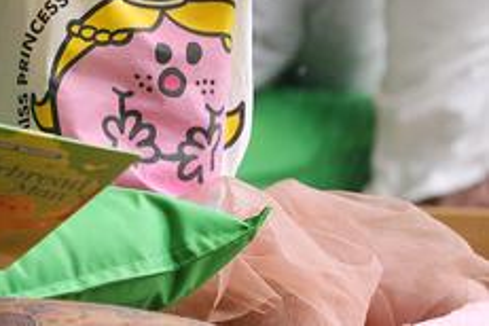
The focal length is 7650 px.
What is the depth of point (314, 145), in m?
5.23
